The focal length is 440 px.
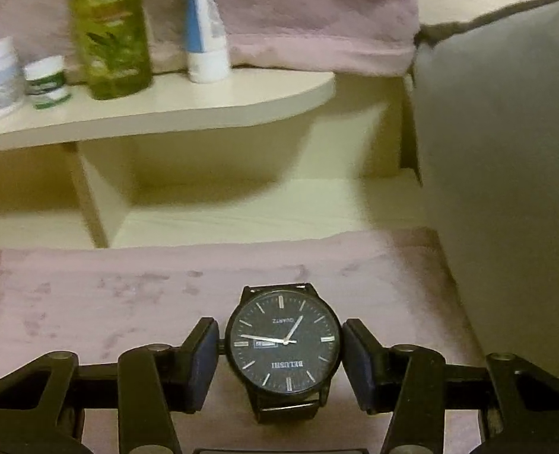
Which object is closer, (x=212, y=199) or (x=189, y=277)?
(x=189, y=277)

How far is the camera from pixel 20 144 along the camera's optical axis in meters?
0.275

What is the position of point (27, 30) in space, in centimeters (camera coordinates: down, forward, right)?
(-16.6, 30.4, -21.4)

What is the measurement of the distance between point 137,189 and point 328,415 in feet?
0.890

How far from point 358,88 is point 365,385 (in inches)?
11.50

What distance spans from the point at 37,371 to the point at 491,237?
0.199 metres

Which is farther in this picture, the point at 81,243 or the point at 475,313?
the point at 81,243

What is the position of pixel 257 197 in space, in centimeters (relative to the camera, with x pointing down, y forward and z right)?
(-2.5, 37.5, -1.8)

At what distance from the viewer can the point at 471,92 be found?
0.221m

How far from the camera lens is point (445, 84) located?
9.88 inches

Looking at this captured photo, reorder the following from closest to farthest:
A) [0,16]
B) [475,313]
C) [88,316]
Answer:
[475,313], [88,316], [0,16]

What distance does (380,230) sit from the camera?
310 mm

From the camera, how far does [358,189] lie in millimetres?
374

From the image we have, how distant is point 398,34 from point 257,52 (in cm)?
10.7

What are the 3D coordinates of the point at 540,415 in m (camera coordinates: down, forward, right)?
(0.032, 0.061, 0.044)

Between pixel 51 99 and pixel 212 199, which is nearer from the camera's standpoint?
pixel 51 99

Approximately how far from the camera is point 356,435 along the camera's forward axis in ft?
0.604

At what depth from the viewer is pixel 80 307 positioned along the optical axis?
26.5 centimetres

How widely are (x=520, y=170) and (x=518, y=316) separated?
6.7cm

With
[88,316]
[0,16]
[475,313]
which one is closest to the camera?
[475,313]

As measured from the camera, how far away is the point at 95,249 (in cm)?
31.7

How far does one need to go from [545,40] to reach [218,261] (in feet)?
0.783

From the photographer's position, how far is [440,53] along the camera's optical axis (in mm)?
268
